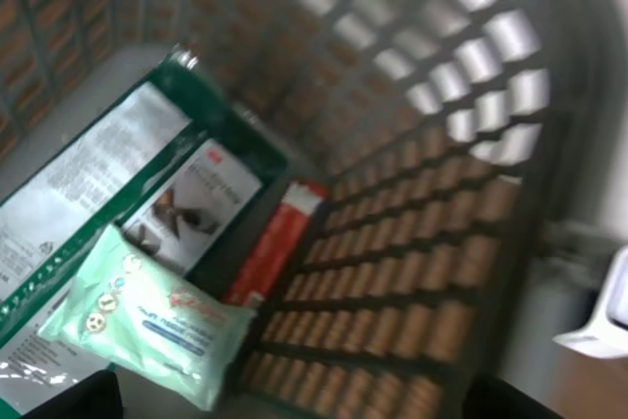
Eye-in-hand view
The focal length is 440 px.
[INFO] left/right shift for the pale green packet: Left: 10.8 cm.
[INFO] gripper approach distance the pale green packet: 17.8 cm.
